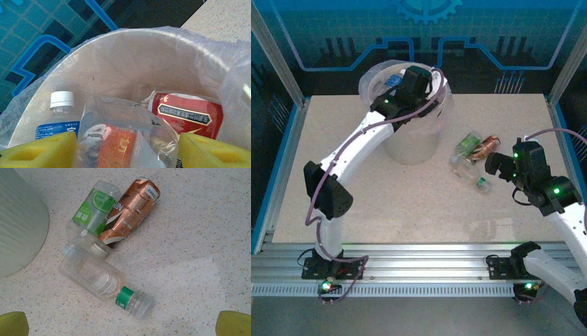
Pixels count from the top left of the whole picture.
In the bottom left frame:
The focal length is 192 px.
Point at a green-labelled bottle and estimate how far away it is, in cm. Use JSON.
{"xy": [94, 209], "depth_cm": 35.0}
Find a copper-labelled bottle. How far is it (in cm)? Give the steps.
Position in the image: (127, 213)
Edge pixels: (106, 244), (152, 182)
Apparent span = sqrt((152 - 106)^2 + (244 - 182)^2) = 77 px
Real span: about 13.4 cm
Depth = focal length * real span / apparent span = 192 * 13.4 / 77 = 33.4 cm
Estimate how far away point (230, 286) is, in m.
0.300
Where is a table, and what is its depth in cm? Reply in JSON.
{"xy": [205, 189], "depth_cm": 36.8}
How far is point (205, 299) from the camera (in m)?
0.303
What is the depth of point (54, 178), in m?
0.483
